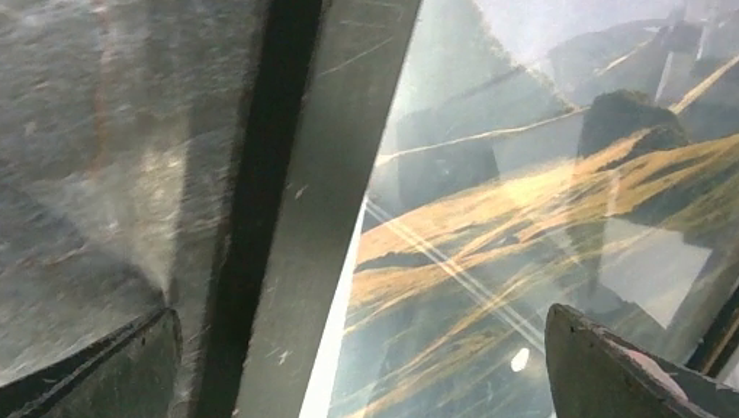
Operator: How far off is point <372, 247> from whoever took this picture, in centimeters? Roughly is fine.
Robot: about 18 cm
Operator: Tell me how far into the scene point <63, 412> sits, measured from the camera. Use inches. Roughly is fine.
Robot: about 4 in
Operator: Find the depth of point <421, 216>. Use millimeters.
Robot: about 187 mm
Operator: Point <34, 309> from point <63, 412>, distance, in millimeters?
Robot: about 52 mm
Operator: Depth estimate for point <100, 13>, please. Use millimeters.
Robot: about 113 mm
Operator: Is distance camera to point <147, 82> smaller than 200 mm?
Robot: yes
